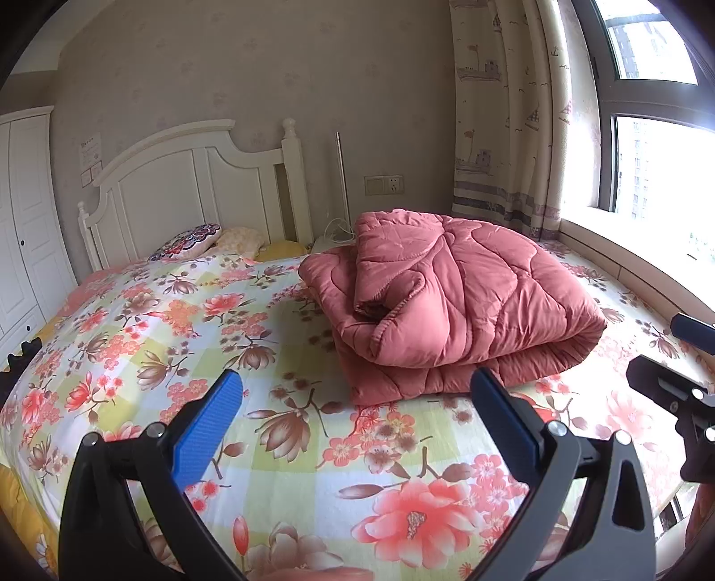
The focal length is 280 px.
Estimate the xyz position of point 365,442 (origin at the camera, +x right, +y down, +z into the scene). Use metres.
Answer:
(0.008, 0.119, 0.202)

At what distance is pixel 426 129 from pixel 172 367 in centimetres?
120.8

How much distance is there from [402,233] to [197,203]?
1.18 metres

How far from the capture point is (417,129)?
3.318ft

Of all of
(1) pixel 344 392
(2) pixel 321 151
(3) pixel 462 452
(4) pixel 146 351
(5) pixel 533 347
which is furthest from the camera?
(2) pixel 321 151

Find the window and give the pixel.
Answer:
[648, 148]

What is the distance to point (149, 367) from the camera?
0.926ft

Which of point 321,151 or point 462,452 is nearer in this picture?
point 462,452

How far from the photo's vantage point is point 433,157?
107.3 cm

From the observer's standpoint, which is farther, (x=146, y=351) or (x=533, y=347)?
(x=146, y=351)

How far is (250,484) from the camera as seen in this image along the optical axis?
6.59 inches

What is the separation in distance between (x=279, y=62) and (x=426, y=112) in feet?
2.23

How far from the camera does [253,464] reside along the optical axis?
0.18 metres

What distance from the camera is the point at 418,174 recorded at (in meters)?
1.11

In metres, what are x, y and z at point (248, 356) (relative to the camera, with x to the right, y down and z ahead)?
(-0.129, 0.075, 0.309)

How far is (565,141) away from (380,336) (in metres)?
0.66

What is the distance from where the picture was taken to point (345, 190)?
43.16 inches

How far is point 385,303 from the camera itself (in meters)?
0.21
